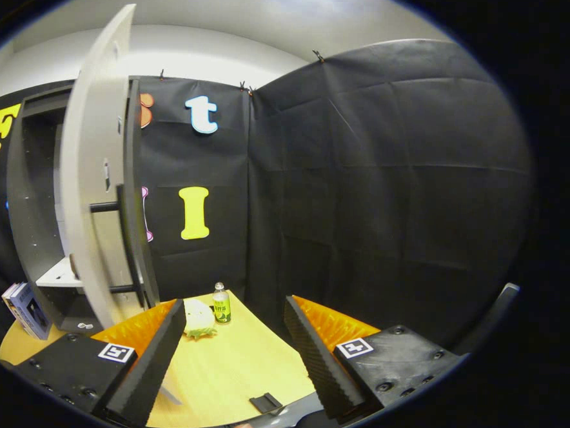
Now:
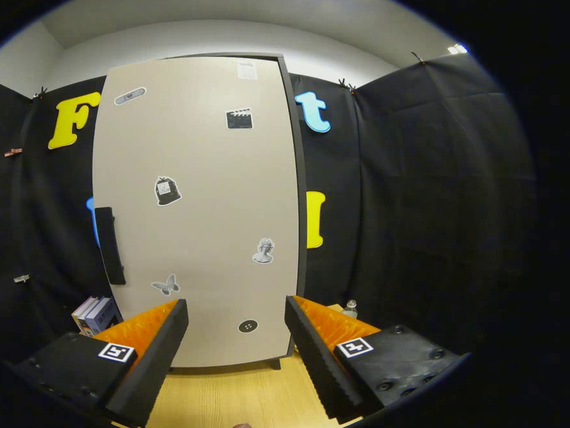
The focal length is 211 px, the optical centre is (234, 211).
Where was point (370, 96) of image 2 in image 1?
[265, 96]
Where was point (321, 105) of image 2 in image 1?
[212, 108]
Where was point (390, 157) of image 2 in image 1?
[274, 153]
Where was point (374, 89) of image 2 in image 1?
[271, 89]
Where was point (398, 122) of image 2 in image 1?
[284, 120]
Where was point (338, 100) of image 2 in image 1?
[233, 102]
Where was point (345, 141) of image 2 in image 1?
[233, 139]
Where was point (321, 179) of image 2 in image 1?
[205, 175]
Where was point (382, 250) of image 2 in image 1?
[269, 239]
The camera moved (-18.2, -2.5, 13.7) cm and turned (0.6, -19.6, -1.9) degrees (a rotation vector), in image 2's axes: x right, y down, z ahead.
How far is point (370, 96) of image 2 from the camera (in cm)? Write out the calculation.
Same point in image 1: (265, 96)
Lens distortion: too large to triangulate
Estimated depth ≈ 77.6 cm
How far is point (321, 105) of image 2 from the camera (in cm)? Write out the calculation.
Same point in image 1: (212, 108)
Lens distortion: too large to triangulate
Estimated depth ≈ 85.8 cm
